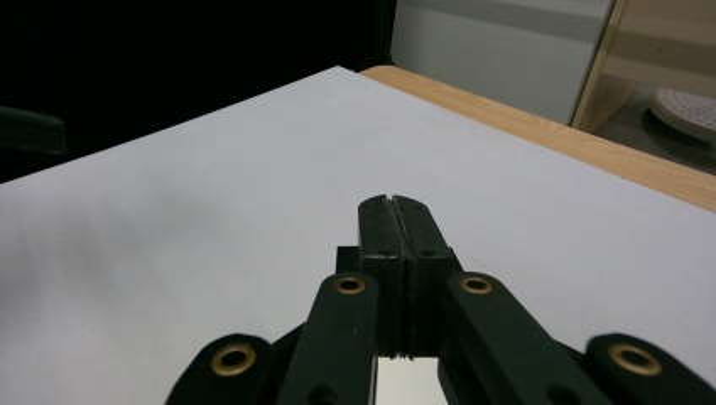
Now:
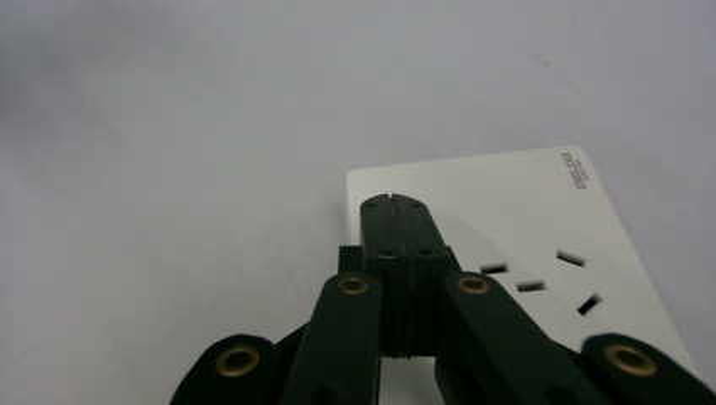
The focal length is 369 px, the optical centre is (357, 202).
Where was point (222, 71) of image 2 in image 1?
[250, 263]
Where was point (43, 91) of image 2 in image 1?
[117, 273]
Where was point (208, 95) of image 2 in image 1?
[239, 282]
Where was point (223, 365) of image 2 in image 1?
on the gripper
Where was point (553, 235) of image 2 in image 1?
out of view
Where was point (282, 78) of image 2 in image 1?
[294, 270]
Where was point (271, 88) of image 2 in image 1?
[285, 278]
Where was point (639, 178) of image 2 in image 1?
hidden
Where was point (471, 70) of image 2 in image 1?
hidden
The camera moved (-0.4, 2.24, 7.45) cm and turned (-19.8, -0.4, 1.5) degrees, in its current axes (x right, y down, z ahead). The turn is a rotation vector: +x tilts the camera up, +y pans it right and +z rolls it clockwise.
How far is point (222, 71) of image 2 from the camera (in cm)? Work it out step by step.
In image 1: (250, 263)
Lens distortion: small
Without the rotation = (250, 263) rotated by (19.8, 0.4, -1.5) degrees = (253, 137)
Parallax in y = 137 - 71 = 66 px
Pixels from centre = 137 - 202 = -65 px
Depth = (focal length * move down - pixels from centre * move ahead) / parallax = (369 * 2.24 - (-65) * 7.45) / 66 = (826.56 - (-484.25)) / 66 = 1310.81 / 66 = 19.9 cm
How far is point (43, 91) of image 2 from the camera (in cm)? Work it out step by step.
In image 1: (117, 273)
Lens distortion: small
Without the rotation = (117, 273) rotated by (19.8, 0.4, -1.5) degrees = (123, 150)
Parallax in x = 123 - 43 = 80 px
Pixels from centre = 123 - 357 = -234 px
Depth = (focal length * move right - pixels from centre * move ahead) / parallax = (369 * (-0.4) - (-234) * 7.45) / 80 = (-147.6 - (-1743.3)) / 80 = 1595.7 / 80 = 19.9 cm
